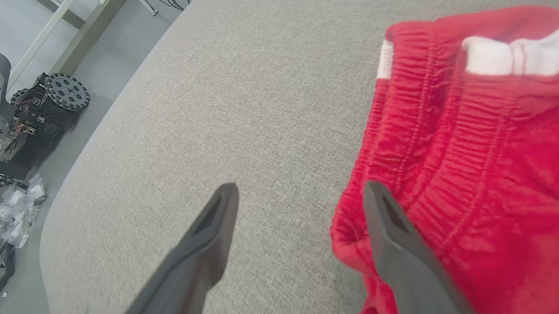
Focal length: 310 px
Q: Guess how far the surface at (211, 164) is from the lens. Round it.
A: 24 cm
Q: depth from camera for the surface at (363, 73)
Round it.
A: 19 cm
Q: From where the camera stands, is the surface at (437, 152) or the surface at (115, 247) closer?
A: the surface at (437, 152)
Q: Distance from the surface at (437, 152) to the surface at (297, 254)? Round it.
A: 9 cm
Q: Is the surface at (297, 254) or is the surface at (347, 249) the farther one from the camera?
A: the surface at (297, 254)
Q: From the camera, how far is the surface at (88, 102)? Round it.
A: 154 cm
